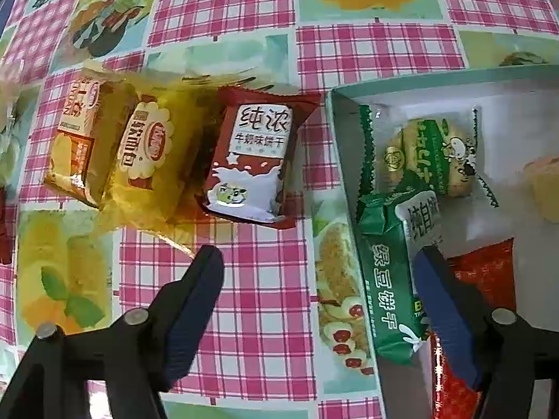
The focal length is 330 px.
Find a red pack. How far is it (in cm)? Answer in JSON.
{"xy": [260, 127], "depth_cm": 18.0}
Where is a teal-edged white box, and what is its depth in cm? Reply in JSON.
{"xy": [535, 109], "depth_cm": 20.2}
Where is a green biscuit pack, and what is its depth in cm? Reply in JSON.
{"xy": [397, 224], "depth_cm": 13.4}
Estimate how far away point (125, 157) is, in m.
0.151
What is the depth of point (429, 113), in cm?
20.0
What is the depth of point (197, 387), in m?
0.153
